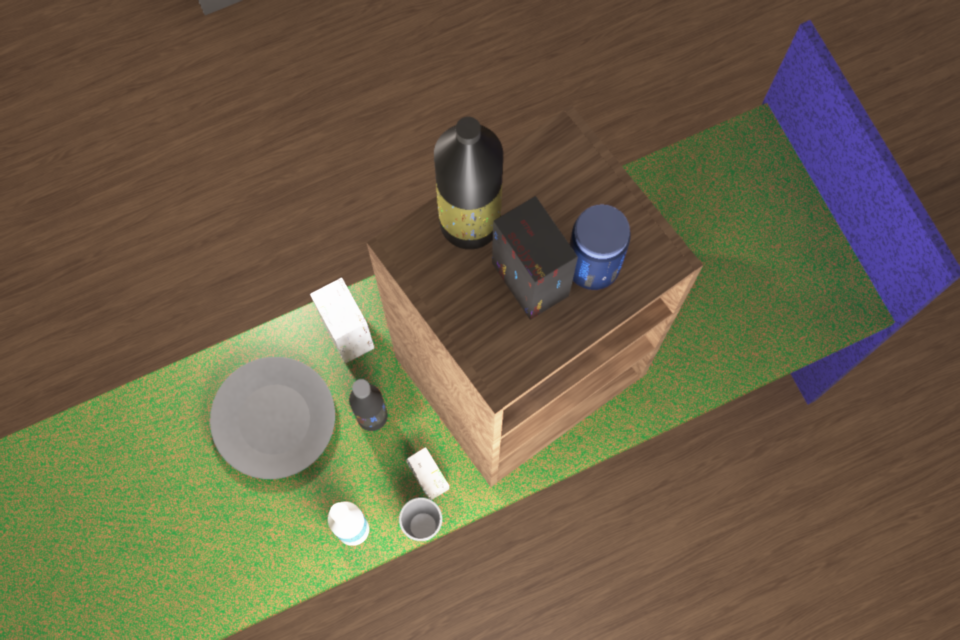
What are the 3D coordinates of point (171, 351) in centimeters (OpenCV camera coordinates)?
(-77.3, 7.9, 314.4)

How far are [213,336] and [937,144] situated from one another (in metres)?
1.947

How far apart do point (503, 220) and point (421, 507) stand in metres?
0.831

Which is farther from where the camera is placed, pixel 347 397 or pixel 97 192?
pixel 97 192

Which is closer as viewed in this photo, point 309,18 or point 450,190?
point 450,190

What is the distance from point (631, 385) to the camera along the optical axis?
7.884 feet

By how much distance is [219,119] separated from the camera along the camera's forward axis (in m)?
3.323

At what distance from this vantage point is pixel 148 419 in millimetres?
2384

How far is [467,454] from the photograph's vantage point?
235.0 cm

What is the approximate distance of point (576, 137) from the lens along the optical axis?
72.41 inches

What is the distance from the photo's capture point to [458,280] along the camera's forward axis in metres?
1.777

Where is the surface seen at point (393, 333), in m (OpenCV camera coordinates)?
(-0.151, 0.024, 2.196)

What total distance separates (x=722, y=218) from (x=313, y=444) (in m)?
0.919

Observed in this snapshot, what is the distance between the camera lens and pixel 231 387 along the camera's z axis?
2.383 metres

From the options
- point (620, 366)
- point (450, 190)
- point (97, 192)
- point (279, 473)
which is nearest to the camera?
point (450, 190)

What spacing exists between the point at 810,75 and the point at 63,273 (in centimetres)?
191.8

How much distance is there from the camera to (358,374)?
7.904ft

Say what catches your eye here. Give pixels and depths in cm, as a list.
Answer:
- jar [599,246]: 163.8 cm
- bottle [468,183]: 156.3 cm
